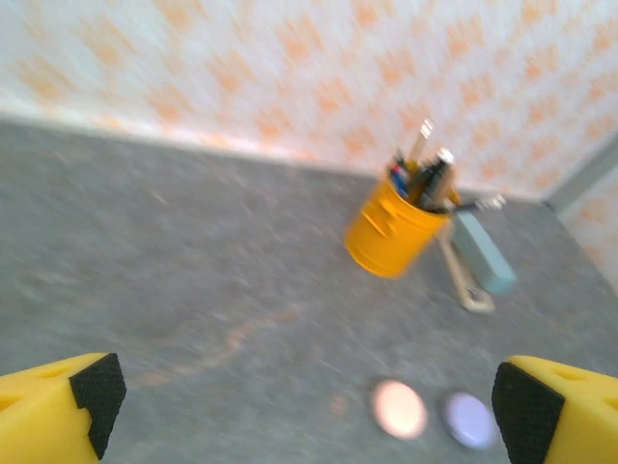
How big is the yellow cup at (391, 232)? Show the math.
Actual size: about 8.8 cm
Endpoints: (360, 212), (421, 252)
Size in the image = sqrt((421 - 360)^2 + (252 - 212)^2) = 73 px
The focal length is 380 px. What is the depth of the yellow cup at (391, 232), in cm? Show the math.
Distance = focal length * actual size / size in the image = 380 * 8.8 / 73 = 45.8 cm
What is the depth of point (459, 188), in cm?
70.2
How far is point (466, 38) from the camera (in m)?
0.504
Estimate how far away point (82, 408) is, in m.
0.081
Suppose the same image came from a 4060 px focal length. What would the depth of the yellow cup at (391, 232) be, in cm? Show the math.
Distance = focal length * actual size / size in the image = 4060 * 8.8 / 73 = 489.4 cm
